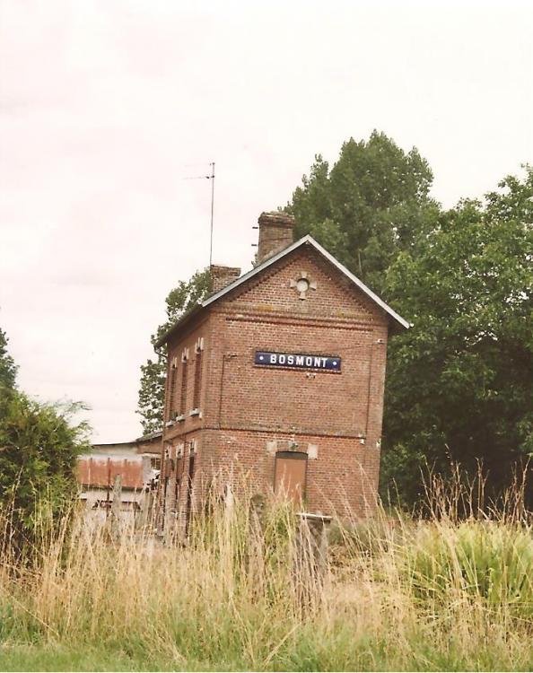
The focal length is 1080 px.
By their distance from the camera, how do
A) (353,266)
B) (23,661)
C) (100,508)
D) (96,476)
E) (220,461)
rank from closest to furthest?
(23,661), (100,508), (220,461), (96,476), (353,266)

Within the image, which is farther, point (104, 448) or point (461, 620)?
point (104, 448)

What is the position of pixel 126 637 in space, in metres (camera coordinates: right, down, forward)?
(-1.11, 2.40, 8.64)

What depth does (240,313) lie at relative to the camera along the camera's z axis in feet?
103

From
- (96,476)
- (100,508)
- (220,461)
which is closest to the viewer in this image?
(100,508)

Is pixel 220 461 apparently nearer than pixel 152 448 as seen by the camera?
Yes

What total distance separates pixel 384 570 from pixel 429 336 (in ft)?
87.5

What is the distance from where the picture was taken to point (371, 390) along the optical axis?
31469 mm

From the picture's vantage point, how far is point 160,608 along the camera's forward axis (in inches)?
342

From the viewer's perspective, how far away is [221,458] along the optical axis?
30.4 metres

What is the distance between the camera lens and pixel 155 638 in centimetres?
849

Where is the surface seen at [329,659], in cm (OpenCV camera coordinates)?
(46, 234, 785)

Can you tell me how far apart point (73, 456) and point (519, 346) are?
2726cm

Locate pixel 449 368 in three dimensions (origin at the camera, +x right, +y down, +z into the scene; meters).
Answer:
(5.93, 1.03, 35.00)

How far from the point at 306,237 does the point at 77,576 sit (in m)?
22.5

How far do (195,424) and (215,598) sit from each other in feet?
77.3

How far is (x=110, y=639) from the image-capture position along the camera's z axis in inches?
340

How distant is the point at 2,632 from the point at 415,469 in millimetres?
28425

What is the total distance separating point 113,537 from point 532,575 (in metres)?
3.76

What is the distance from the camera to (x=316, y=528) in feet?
31.8

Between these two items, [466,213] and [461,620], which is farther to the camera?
[466,213]

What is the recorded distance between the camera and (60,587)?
902 centimetres

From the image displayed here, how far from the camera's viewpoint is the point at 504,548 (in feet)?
30.3
